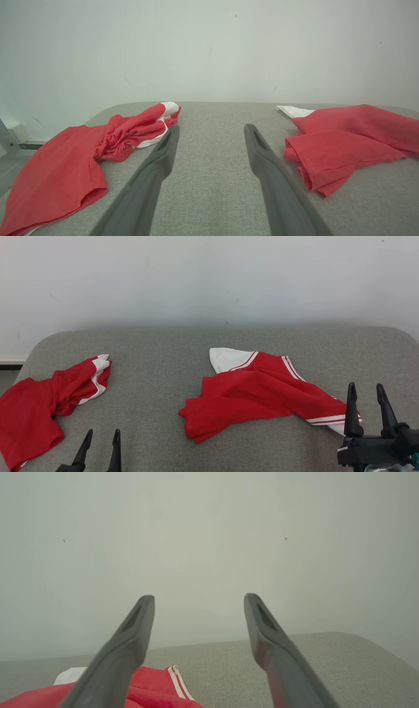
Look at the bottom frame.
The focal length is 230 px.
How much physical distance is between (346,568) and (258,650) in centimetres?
64.6

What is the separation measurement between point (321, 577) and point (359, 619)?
18.1 centimetres

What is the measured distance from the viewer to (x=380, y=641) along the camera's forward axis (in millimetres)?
672

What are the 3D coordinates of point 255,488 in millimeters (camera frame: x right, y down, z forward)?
(116, -253, 568)

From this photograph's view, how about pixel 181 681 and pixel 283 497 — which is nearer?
pixel 181 681

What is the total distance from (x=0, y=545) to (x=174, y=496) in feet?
1.576

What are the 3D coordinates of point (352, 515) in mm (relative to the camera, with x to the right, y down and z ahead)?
(377, -196, 589)

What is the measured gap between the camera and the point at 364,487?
0.575 meters

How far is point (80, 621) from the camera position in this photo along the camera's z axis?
62.7cm

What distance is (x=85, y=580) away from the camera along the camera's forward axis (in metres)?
0.603

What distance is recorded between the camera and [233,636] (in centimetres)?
65.4

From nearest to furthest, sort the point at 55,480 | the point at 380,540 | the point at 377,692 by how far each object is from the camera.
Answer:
the point at 377,692
the point at 55,480
the point at 380,540

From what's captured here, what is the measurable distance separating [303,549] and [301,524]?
6.5 cm

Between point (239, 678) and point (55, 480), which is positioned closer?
point (239, 678)

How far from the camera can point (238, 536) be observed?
23.29 inches

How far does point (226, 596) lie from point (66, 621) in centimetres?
45.6

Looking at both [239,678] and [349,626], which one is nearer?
[239,678]

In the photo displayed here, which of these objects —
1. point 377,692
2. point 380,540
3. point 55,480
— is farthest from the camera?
point 380,540

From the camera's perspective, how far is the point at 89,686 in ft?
0.207

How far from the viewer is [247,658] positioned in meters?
0.411

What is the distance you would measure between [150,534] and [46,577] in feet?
1.008

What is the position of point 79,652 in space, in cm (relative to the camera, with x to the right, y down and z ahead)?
(-38.0, 18.5, 64.8)

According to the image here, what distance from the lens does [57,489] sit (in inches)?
21.73
